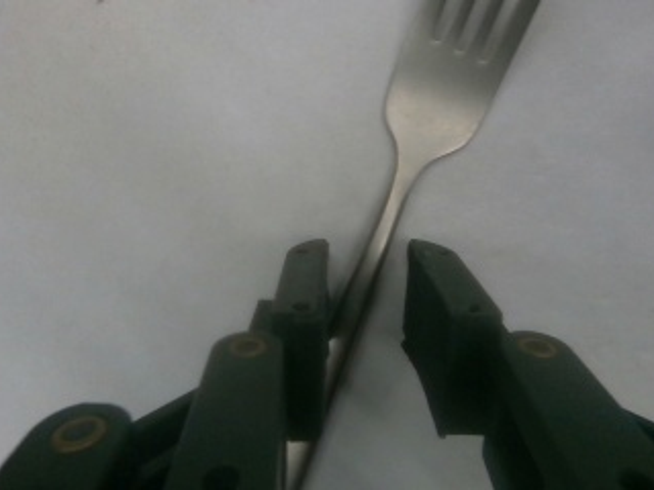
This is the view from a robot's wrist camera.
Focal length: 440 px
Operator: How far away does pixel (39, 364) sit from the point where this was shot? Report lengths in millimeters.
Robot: 119 mm
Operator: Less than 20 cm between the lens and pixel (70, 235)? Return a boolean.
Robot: True
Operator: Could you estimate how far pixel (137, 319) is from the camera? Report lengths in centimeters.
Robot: 11.6 cm
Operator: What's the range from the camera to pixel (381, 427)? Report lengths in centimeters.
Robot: 11.6 cm
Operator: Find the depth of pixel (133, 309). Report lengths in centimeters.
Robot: 11.5 cm
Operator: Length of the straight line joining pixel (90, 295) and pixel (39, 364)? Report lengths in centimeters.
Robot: 2.5 cm
